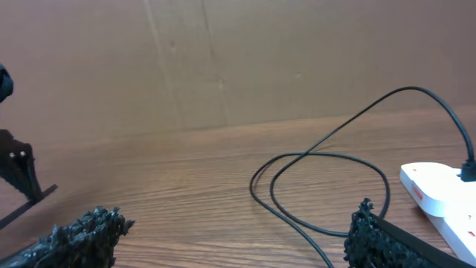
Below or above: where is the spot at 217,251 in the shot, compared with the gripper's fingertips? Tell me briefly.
In the shot, the spot at 217,251 is below the gripper's fingertips.
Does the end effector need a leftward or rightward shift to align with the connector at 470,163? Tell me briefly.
I'm going with right.
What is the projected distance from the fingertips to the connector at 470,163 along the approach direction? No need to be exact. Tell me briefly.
About 142 millimetres, forward only.
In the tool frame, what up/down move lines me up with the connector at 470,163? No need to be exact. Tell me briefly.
Shift 60 millimetres down.
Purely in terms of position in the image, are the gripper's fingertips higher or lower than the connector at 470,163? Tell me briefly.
The gripper's fingertips are lower in the image.
